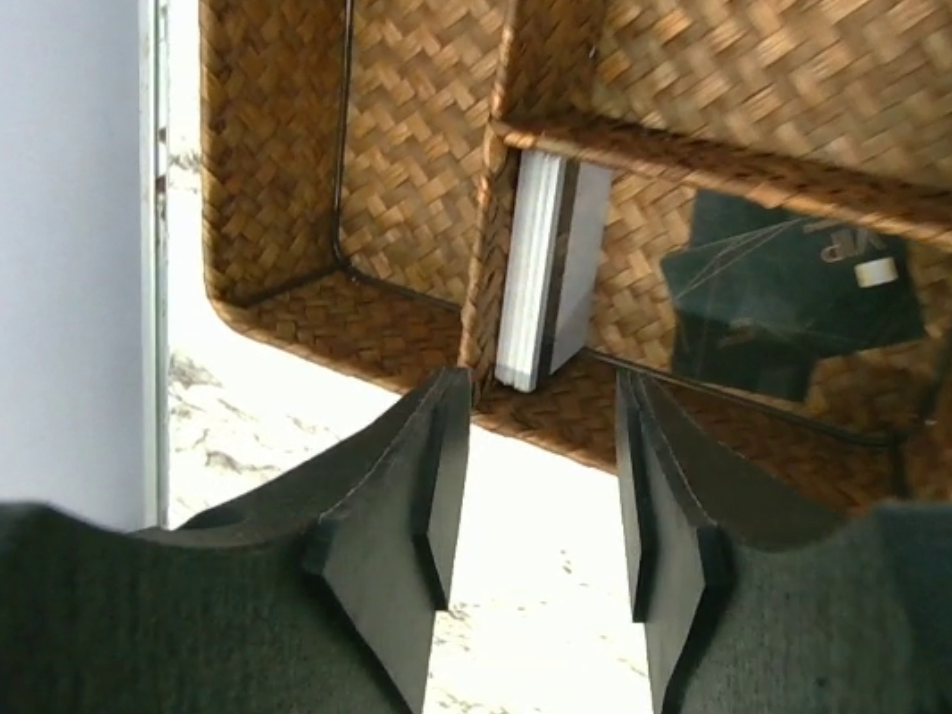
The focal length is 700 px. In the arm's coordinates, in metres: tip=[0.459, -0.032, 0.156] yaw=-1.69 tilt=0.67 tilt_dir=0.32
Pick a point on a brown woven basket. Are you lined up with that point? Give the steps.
Brown woven basket: pixel (895, 52)
Spot straight below the gripper: (671, 255)
Offset right in the picture ≈ 0.074 m
Offset up in the picture ≈ 0.074 m
Picture right, in the arm's axes = (cos(yaw), sin(yaw)) = (cos(-1.69), sin(-1.69)) = (-0.119, -0.993)
Picture up, in the arm's axes = (-sin(yaw), cos(yaw)) = (0.993, -0.119)
Move = offset right × picture right + offset up × picture up = 0.074 × (-0.119, -0.993) + 0.074 × (0.993, -0.119) = (0.065, -0.082) m
Goal = tip + move = (0.459, -0.032) + (0.065, -0.082) = (0.524, -0.114) m
Length of the move = √(0.065² + (-0.082)²) = 0.105 m
Lined up (within 0.02 m)? 0.105 ≥ 0.02, so no
